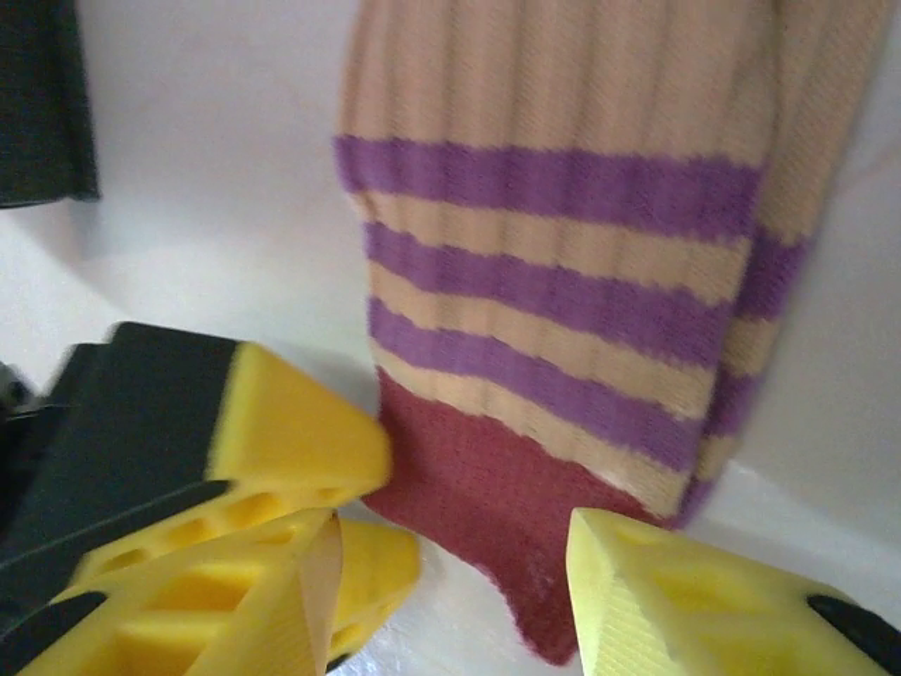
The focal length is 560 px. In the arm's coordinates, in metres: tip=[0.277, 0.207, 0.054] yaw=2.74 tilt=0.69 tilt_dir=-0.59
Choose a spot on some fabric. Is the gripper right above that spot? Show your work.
Fabric: pixel (586, 182)
Going straight down, the gripper lands at: (546, 460)
Error right in the picture ≈ 0.003 m
Error up in the picture ≈ 0.057 m
Picture right, in the arm's axes = (cos(yaw), sin(yaw)) = (cos(2.74), sin(2.74)) = (-0.920, 0.391)
Picture up, in the arm's axes = (-sin(yaw), cos(yaw)) = (-0.391, -0.920)
Move = error right × picture right + error up × picture up = 0.003 × (-0.920, 0.391) + 0.057 × (-0.391, -0.920) = (-0.025, -0.051) m
Goal = tip + move = (0.277, 0.207) + (-0.025, -0.051) = (0.252, 0.156) m
Distance to move = √((-0.025)² + (-0.051)²) = 0.057 m
Lined up (within 0.02 m)? 0.057 ≥ 0.02, so no
